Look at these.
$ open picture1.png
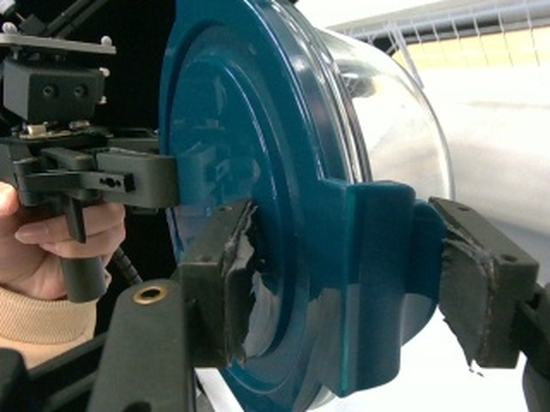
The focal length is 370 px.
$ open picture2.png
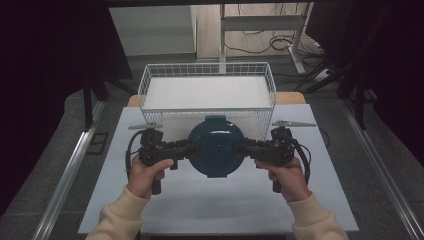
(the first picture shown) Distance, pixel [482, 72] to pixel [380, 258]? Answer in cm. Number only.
45.5
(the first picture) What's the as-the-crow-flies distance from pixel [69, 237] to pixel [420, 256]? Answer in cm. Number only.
22.7
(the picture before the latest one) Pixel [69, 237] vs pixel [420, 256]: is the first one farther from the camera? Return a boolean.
True
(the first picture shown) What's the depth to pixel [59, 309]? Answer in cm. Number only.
29.2
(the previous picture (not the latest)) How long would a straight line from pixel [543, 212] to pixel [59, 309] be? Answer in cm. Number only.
37.8
